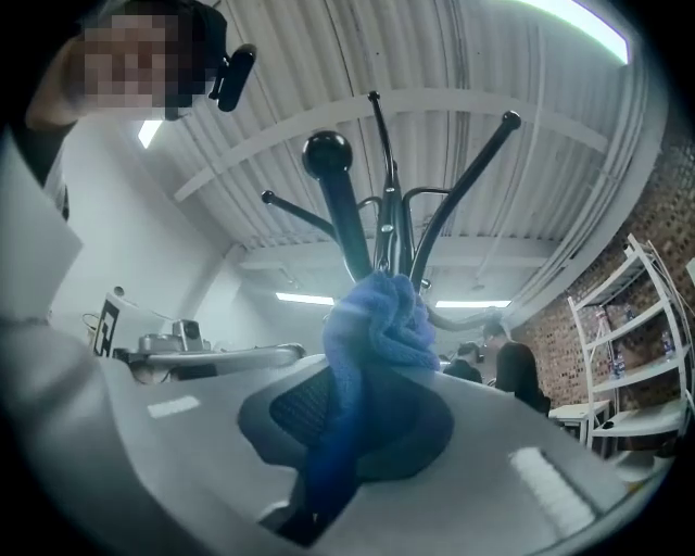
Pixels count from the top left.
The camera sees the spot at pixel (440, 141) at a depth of 110.7 centimeters.
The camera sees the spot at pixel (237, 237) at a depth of 283.3 centimeters.
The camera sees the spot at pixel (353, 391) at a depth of 8.8 centimeters.
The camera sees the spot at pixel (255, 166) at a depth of 160.7 centimeters.
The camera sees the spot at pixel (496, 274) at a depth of 215.9 centimeters.
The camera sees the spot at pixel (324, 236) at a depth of 244.7 centimeters.
